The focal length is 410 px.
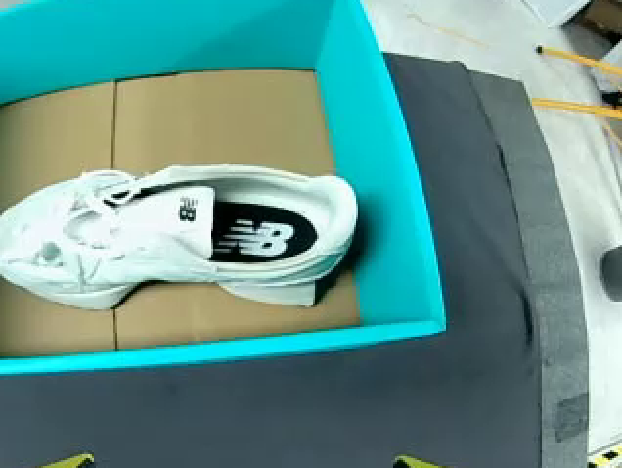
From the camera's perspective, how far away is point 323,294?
1.164 feet

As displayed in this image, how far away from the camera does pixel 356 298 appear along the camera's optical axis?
1.180ft

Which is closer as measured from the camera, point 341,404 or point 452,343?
point 341,404

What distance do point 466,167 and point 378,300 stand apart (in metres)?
0.218

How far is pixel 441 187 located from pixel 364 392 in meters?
0.223

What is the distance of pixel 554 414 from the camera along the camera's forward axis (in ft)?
1.246

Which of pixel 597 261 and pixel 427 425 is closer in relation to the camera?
pixel 427 425

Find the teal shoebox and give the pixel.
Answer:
(163, 349)

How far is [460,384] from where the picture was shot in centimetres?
36.3

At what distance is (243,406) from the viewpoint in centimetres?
31.7

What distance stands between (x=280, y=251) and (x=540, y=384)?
1.068ft

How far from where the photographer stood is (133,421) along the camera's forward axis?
294 millimetres

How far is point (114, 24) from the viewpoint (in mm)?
304

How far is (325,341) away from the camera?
209mm

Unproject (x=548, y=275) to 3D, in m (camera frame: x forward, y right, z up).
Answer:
(0.425, 0.281, -0.034)

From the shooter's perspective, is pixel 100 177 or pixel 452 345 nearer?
pixel 100 177

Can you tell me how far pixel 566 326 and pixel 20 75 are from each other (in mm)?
651

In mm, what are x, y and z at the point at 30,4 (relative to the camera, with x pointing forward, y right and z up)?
(246, -215, 208)
